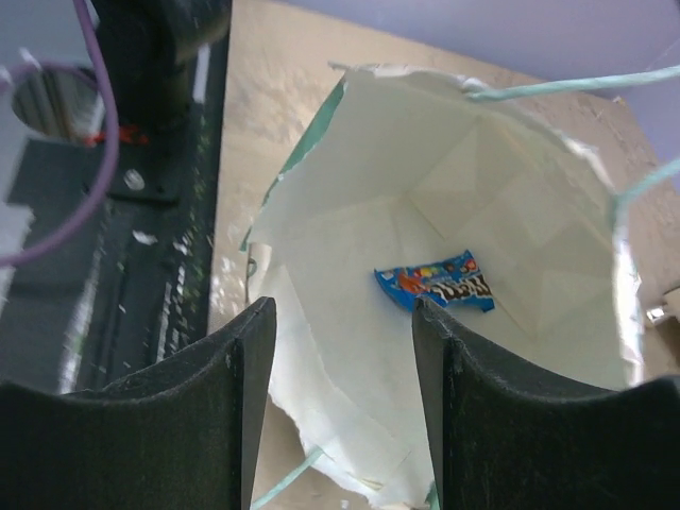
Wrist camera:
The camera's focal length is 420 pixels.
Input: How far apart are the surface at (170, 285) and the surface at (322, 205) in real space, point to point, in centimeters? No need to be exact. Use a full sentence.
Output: Measured point to point, the surface at (170, 285) and the surface at (322, 205) are 14 cm apart.
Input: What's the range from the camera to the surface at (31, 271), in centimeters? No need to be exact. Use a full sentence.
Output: The camera is separated from the surface at (31, 271) by 28 cm.
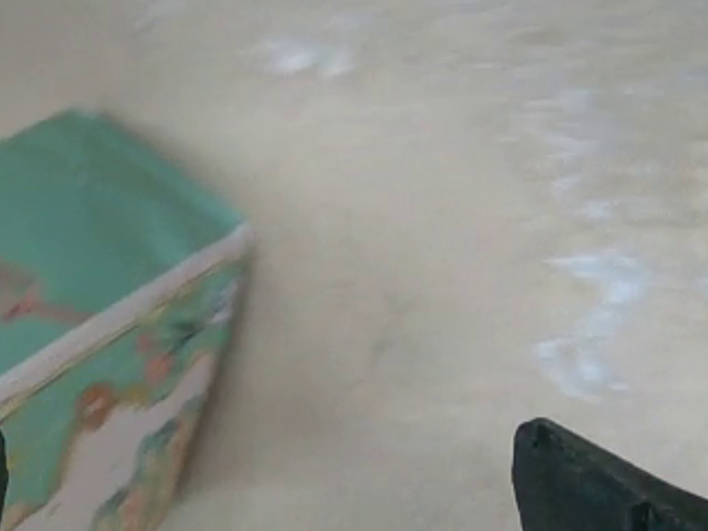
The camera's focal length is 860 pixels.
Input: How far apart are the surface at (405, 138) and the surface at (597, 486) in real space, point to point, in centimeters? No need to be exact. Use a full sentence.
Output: Measured point to point, the surface at (405, 138) and the surface at (597, 486) are 25 cm apart.
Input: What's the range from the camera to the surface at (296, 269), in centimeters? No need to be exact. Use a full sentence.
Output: The camera is separated from the surface at (296, 269) by 39 cm.
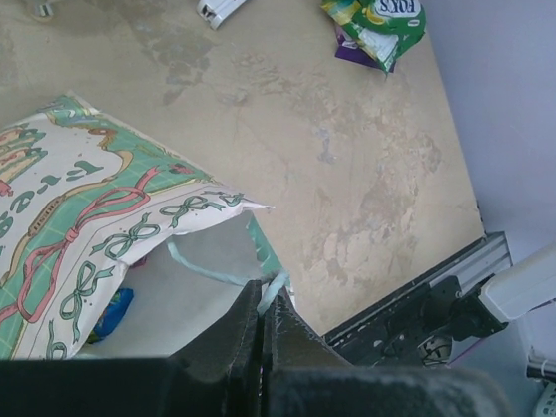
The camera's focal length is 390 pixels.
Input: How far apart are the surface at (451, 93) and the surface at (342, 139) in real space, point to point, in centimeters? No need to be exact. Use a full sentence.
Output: Measured point to point, the surface at (451, 93) and the surface at (342, 139) are 35 cm apart.
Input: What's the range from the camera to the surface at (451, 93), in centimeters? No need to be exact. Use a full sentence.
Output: The camera is separated from the surface at (451, 93) by 82 cm.
